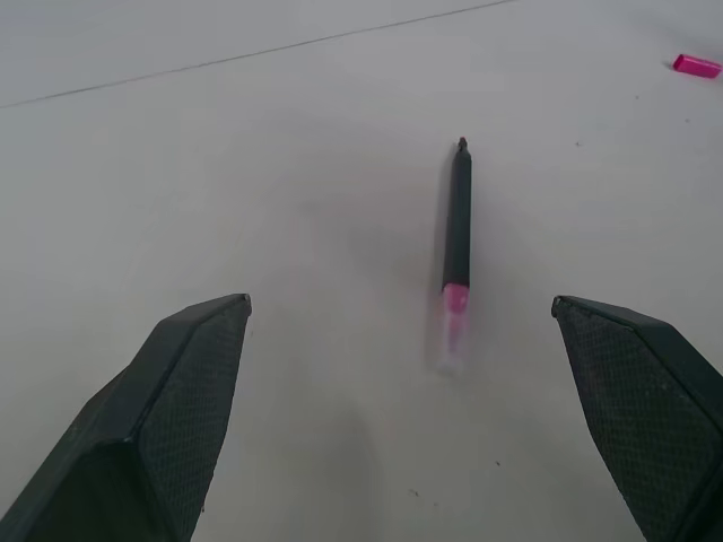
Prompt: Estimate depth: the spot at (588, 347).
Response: 8.8 cm

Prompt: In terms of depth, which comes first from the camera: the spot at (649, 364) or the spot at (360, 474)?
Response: The spot at (649, 364)

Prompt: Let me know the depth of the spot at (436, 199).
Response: 19.6 cm

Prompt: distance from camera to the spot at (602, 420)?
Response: 8.2 cm

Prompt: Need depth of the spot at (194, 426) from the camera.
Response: 7.1 cm

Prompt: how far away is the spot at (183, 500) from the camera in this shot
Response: 6.6 cm

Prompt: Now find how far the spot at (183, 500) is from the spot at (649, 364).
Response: 7.4 cm

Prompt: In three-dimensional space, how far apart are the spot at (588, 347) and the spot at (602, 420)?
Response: 1.4 cm

